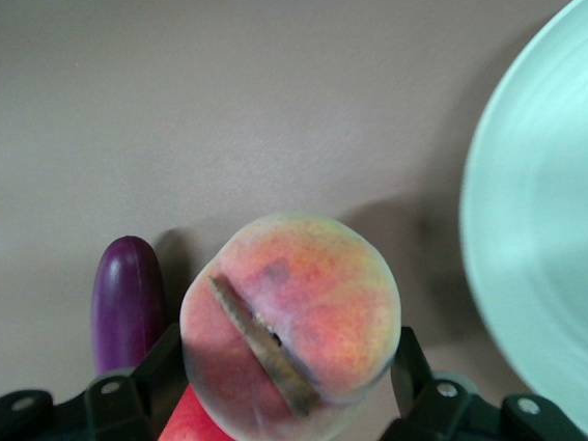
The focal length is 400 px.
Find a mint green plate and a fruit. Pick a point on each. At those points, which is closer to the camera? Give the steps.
Mint green plate: pixel (557, 196), depth ~ 19.3 cm
Fruit: pixel (310, 280), depth ~ 12.2 cm
Compare the depths: 12.2 < 19.3
Closer: fruit
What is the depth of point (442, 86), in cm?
20.7
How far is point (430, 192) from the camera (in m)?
0.211
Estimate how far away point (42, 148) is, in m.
0.271
